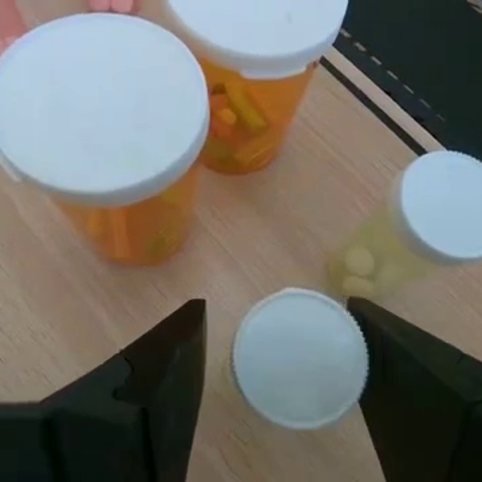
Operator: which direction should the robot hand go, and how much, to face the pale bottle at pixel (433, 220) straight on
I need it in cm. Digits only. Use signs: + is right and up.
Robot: [3.2, 2.7]
